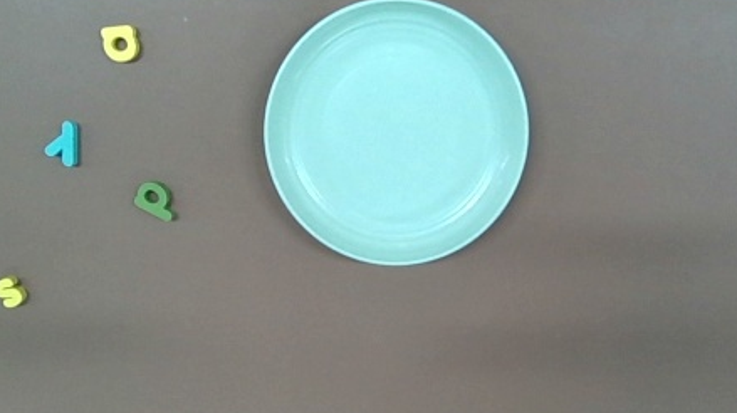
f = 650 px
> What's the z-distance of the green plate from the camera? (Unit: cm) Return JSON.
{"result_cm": 50.7}
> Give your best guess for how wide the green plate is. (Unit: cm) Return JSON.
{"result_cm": 20.0}
